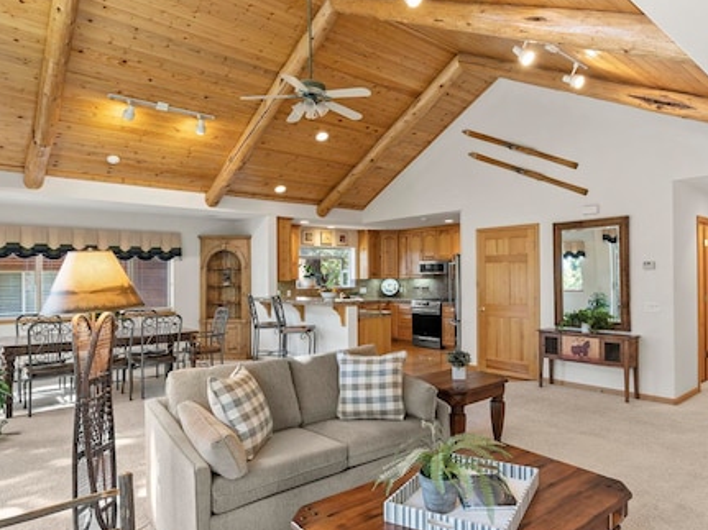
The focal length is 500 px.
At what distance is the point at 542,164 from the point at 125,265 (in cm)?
644

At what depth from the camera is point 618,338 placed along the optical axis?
526cm

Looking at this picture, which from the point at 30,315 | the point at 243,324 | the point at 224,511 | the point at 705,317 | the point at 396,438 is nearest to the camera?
the point at 224,511

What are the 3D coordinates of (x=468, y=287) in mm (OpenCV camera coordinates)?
(1710, 340, 7224)

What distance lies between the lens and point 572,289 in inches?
236

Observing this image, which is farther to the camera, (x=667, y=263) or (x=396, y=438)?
(x=667, y=263)

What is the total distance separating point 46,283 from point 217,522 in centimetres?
654

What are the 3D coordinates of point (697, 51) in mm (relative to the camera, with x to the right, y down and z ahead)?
(1699, -1054, 2361)

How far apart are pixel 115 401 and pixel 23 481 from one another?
228cm

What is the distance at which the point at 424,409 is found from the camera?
3.33 meters

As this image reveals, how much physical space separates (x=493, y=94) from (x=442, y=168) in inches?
53.4

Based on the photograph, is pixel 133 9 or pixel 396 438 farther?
pixel 133 9

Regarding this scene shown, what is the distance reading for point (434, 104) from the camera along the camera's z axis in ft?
21.7

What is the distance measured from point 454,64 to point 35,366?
5690 millimetres

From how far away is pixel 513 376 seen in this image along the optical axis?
658 centimetres

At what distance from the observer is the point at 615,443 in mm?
3961

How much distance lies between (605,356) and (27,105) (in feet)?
21.5

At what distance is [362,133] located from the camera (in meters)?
7.04

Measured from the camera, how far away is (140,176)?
266 inches

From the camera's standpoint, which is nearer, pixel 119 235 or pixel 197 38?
pixel 197 38

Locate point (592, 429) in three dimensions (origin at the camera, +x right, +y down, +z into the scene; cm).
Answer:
(217, 149, 435)

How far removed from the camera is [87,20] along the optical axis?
179 inches

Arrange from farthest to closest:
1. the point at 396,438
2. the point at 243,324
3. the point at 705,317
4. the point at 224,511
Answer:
the point at 243,324, the point at 705,317, the point at 396,438, the point at 224,511
